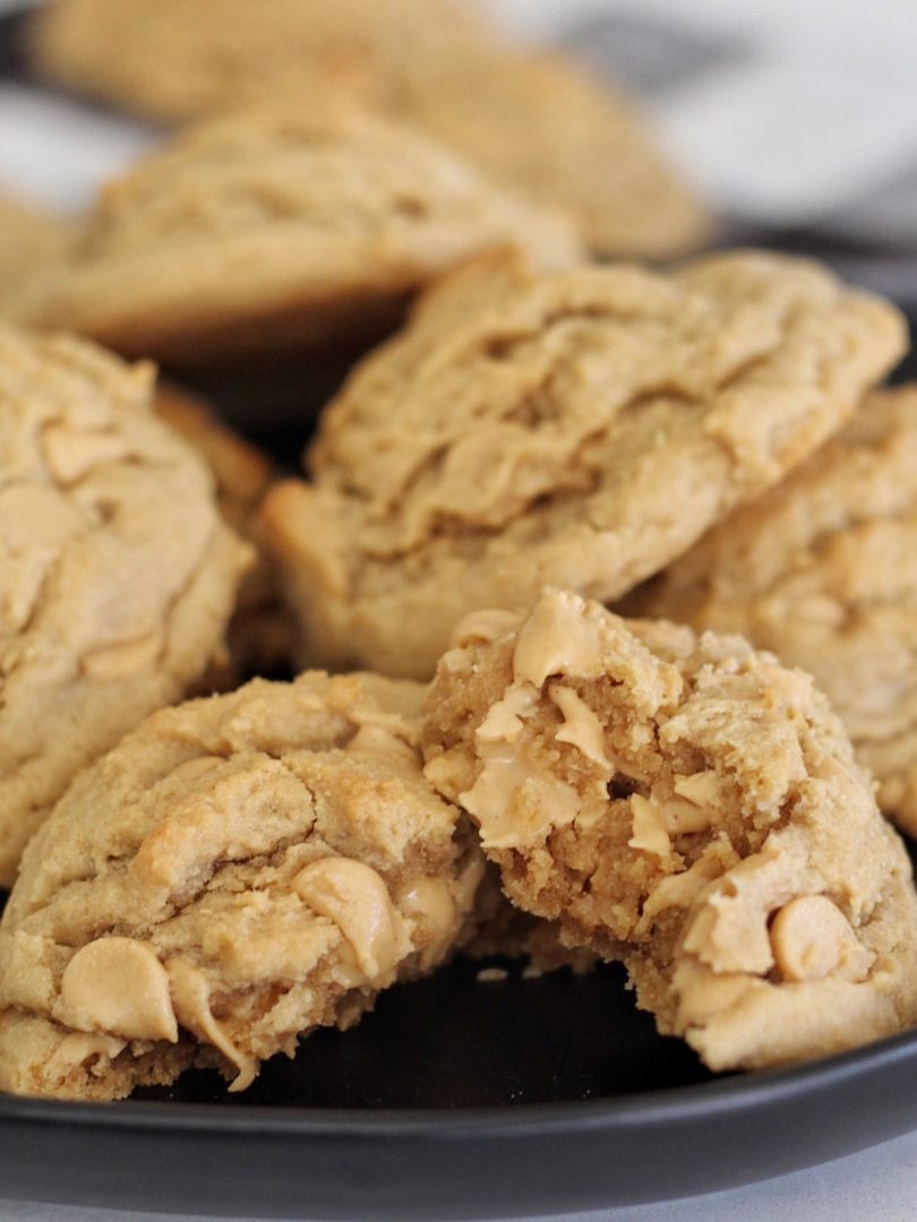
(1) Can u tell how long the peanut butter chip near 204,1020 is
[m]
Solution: close to 0.013 metres
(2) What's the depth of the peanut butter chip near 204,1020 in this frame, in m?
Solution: It's 0.202 metres away.
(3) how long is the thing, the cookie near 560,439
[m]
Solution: Somewhere around 0.070 metres.
